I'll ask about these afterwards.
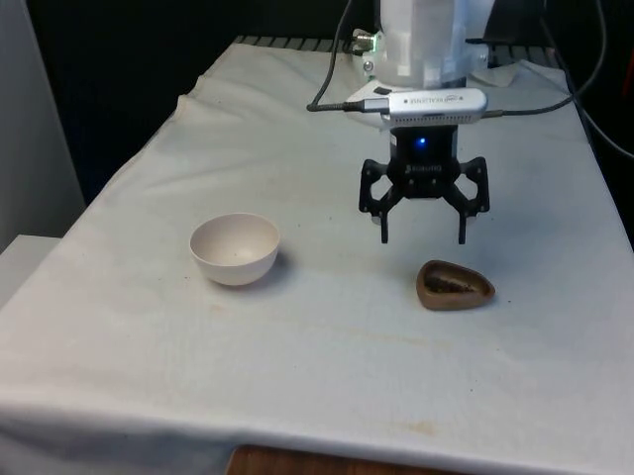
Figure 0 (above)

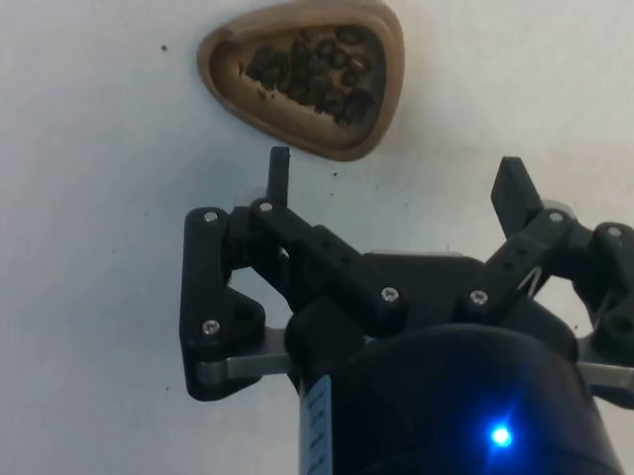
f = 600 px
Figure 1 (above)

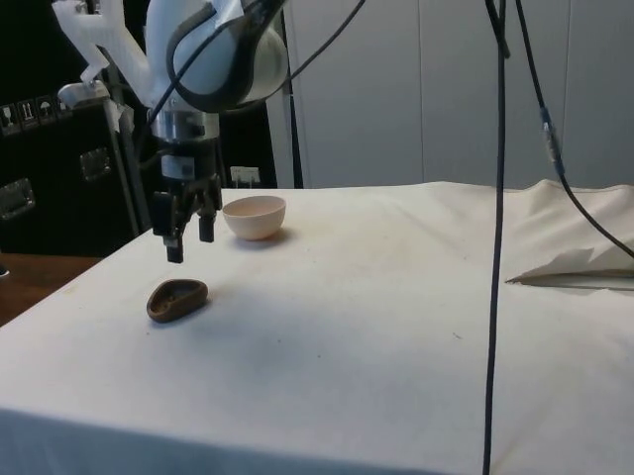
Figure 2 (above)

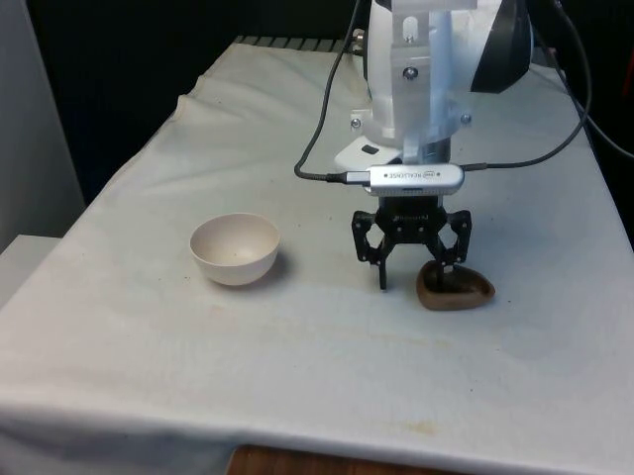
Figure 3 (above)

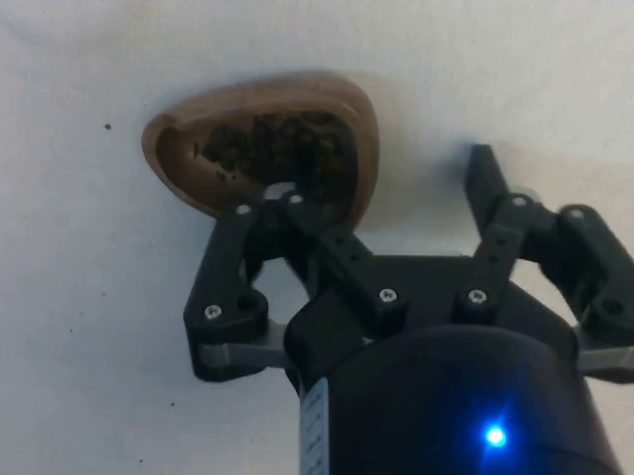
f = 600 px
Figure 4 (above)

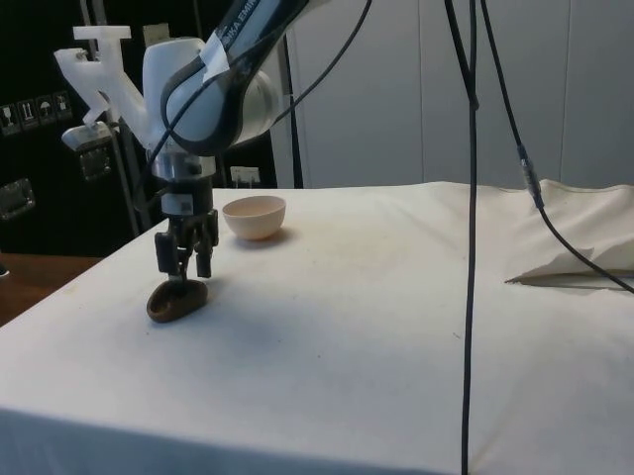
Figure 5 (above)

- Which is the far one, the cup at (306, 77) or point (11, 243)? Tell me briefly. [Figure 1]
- Looks like point (11, 243).
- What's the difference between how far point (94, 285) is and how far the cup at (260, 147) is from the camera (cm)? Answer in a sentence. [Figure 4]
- That's about 5.9 cm.
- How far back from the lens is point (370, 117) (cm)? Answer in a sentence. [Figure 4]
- The camera is 23.7 cm from point (370, 117).
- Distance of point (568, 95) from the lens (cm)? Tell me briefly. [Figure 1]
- Looks like 29.2 cm.
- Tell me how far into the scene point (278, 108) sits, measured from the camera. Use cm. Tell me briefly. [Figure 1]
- Roughly 30.0 cm from the viewpoint.
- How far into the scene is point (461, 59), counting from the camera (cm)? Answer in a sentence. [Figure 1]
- The camera is 28.5 cm from point (461, 59).
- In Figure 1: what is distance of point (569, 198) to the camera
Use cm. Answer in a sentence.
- The camera is 32.4 cm from point (569, 198).
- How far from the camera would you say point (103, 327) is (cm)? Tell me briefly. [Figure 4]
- 33.2 cm from the camera.
